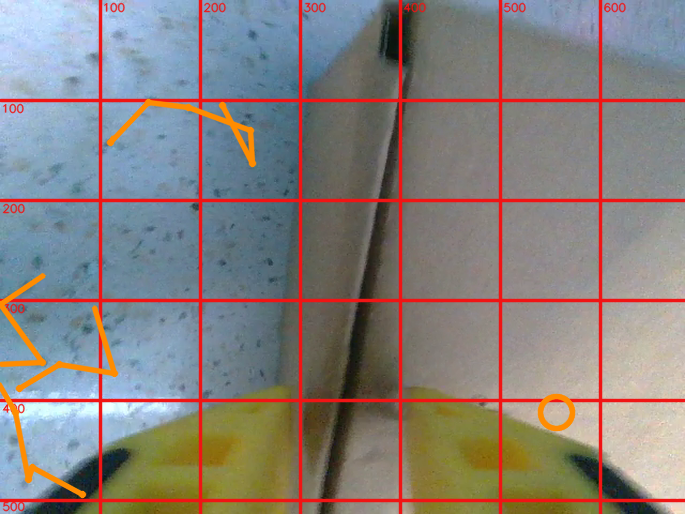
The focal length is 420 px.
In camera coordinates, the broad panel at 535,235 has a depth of 0.10 m.
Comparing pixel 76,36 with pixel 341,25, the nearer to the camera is pixel 76,36.
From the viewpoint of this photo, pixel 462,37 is 0.07 m away.
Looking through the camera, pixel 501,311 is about 0.10 m away.
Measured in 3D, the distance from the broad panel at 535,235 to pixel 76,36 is 0.11 m.
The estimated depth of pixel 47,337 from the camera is 0.10 m.
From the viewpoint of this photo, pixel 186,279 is 0.11 m away.
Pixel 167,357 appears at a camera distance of 0.11 m.
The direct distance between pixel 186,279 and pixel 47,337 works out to 0.03 m.
